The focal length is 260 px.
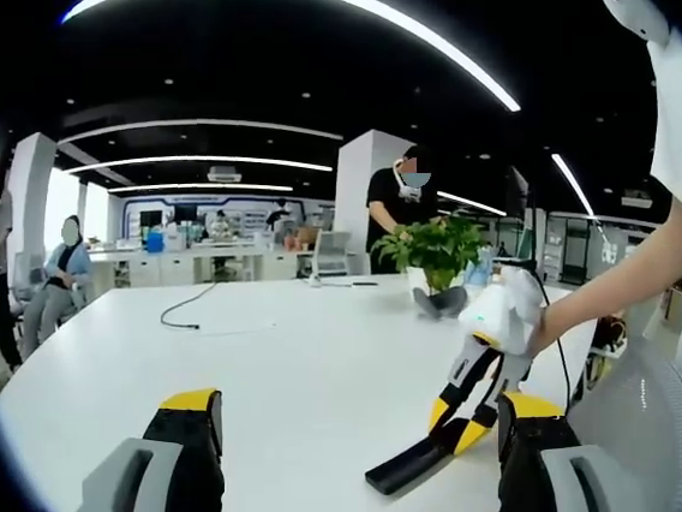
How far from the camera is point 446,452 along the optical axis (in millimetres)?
191

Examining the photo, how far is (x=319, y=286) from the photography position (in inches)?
41.79

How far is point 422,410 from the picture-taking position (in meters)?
0.285

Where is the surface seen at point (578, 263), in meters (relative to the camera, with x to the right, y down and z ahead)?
(5.267, 0.077, 3.814)

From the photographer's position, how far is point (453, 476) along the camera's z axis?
163 millimetres

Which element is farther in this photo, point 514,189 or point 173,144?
point 173,144

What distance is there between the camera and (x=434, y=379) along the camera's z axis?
1.198 feet

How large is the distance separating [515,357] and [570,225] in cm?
647.3

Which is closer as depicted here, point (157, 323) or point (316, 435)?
point (316, 435)

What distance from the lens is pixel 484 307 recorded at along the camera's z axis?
0.650 ft

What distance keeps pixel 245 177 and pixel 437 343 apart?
5.313 meters

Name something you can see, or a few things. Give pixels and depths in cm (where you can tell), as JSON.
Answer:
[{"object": "white table", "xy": [303, 356], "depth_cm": 44.9}, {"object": "thin cable", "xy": [165, 313]}, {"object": "potted plant", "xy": [432, 248], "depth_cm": 74.9}, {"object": "remote", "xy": [405, 466], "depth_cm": 17.7}]

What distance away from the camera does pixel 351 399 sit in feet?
1.046

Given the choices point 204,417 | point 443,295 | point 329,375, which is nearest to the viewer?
point 204,417

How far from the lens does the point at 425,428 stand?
0.249 m

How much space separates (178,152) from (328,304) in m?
4.676

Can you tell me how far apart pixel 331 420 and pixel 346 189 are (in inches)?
146.99

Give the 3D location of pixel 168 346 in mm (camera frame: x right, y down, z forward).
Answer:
(-365, 179, 415)
